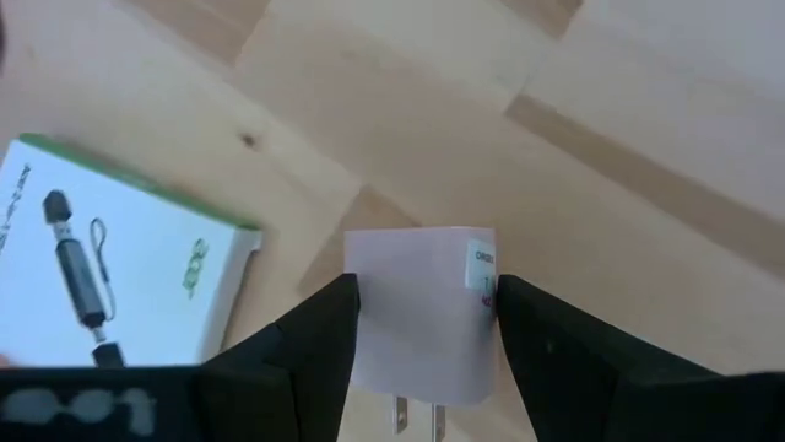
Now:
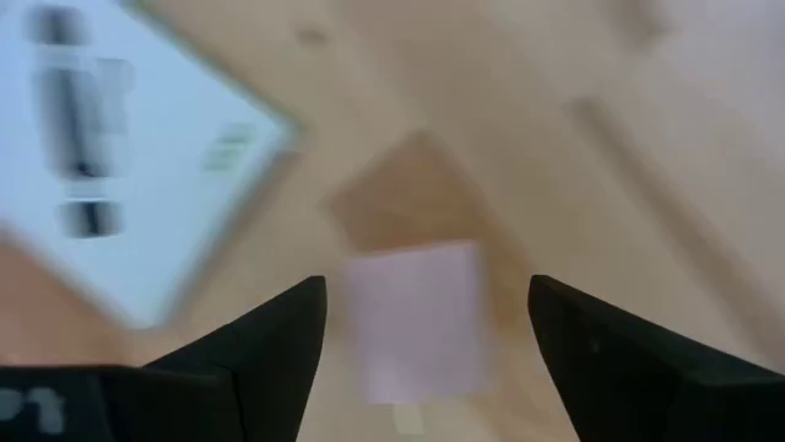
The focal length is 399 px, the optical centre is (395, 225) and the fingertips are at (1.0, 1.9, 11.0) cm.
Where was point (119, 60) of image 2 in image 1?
[94, 220]
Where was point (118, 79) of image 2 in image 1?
[95, 237]
